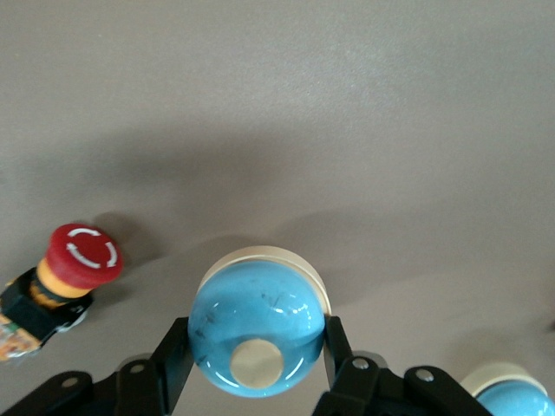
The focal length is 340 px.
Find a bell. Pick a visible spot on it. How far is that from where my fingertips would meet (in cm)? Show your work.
Where the fingertips would meet: pixel (257, 331), depth ≈ 16.4 cm
Bell: pixel (257, 334), depth ≈ 12.3 cm
Forward = object depth − fingertip depth = 12.3 − 16.4 = -4.1 cm
Right of the fingertips ≈ 0.3 cm
Down from the fingertips ≈ -1.4 cm
Distance = √(forward² + right² + down²) = √((-4.1)² + 0.3² + (-1.4)²) = 4.3 cm
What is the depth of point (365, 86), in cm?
18.1
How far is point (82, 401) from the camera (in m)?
0.101
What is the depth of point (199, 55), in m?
0.171
